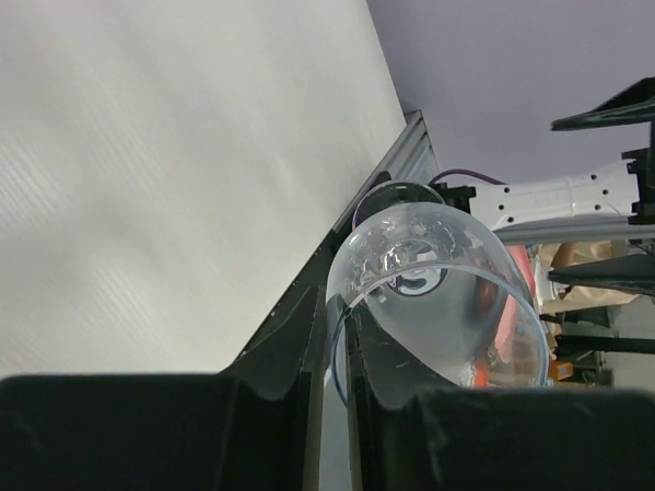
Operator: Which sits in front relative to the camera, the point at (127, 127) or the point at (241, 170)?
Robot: the point at (127, 127)
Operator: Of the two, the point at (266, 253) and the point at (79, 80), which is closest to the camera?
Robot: the point at (79, 80)
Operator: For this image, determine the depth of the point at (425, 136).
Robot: 822 millimeters
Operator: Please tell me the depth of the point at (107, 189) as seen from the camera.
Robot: 311 millimeters
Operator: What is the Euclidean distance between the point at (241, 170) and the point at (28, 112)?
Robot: 184 millimeters
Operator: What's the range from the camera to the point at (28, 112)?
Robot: 272 millimeters
